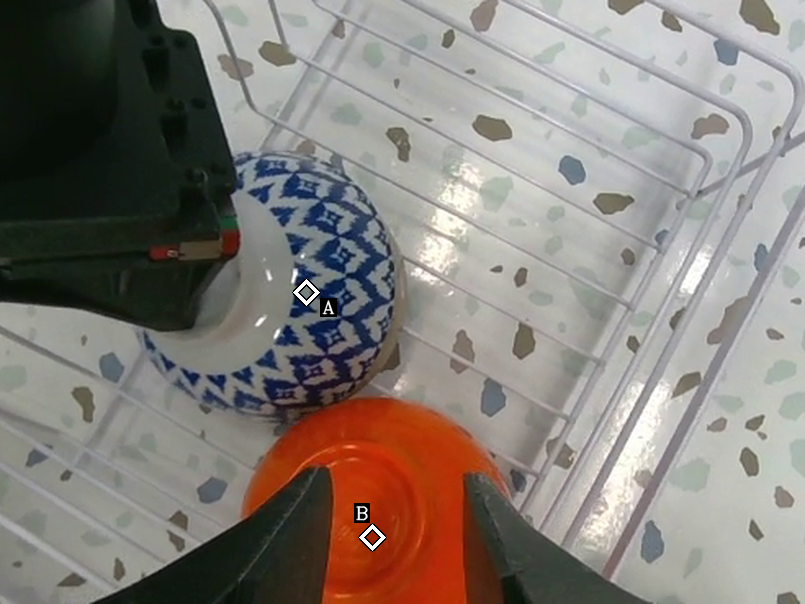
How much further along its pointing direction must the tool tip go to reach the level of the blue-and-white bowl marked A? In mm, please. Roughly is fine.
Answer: 96
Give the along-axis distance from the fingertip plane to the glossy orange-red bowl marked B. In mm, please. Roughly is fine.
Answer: 19
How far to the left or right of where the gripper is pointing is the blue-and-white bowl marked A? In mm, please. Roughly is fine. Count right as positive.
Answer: -36
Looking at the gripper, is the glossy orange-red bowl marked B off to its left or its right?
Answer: left
